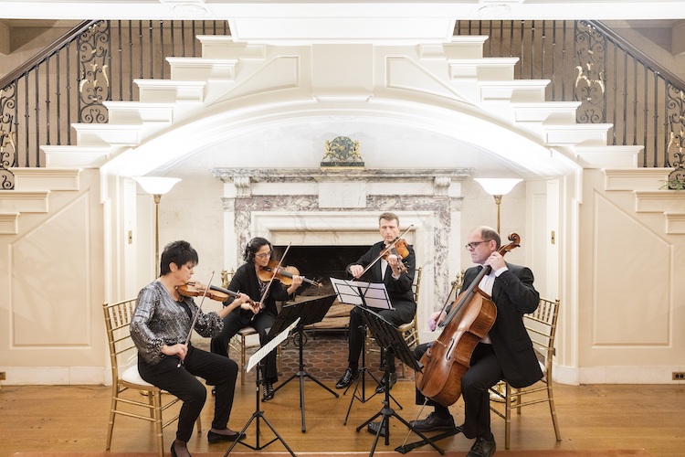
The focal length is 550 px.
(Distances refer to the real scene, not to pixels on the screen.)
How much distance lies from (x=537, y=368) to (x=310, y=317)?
1.61 metres

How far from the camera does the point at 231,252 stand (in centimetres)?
598

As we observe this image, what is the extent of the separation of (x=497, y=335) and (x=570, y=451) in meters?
0.93

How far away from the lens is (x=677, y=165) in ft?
15.9

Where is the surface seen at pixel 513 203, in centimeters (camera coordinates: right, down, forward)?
(190, -28, 606)

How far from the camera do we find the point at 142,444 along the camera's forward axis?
143 inches

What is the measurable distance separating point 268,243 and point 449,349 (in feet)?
6.11

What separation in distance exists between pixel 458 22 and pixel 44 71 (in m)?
4.89

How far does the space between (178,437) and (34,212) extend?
250 cm

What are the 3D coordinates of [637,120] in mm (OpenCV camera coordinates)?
(3488, -1278, 6441)

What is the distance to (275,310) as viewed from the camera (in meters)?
4.75

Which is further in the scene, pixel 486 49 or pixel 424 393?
pixel 486 49

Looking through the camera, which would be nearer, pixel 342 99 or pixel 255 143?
pixel 342 99

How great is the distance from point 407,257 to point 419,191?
1.35 m

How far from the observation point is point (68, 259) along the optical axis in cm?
471

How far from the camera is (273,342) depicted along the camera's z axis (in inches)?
125

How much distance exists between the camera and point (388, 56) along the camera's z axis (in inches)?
179

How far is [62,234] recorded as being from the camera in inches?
185

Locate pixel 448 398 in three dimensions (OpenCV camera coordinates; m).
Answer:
(0.65, 1.04, 3.34)

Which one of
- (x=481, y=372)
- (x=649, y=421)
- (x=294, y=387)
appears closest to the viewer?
(x=481, y=372)

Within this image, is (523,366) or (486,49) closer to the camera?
(523,366)

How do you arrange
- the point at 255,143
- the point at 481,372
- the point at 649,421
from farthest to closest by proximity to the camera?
the point at 255,143 > the point at 649,421 > the point at 481,372

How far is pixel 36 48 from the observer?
6629 millimetres
